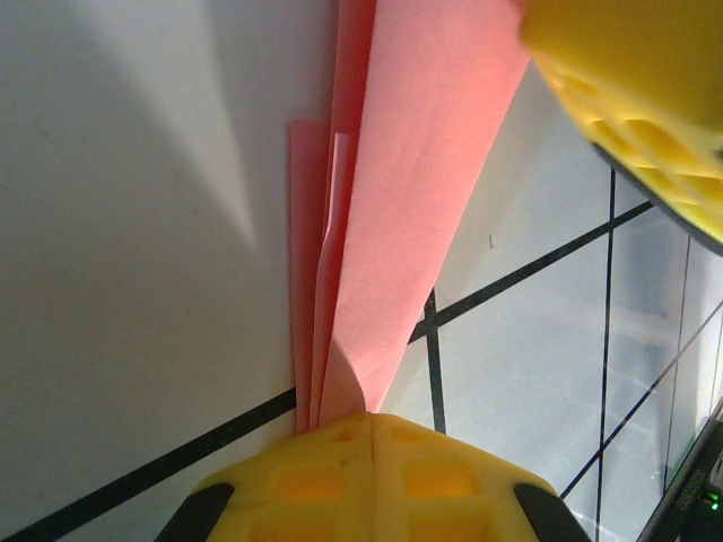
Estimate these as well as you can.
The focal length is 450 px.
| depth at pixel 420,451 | 7.4 centimetres |
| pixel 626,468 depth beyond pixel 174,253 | 15.7 centimetres |
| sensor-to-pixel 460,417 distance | 11.8 centimetres |
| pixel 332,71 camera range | 7.6 centimetres |
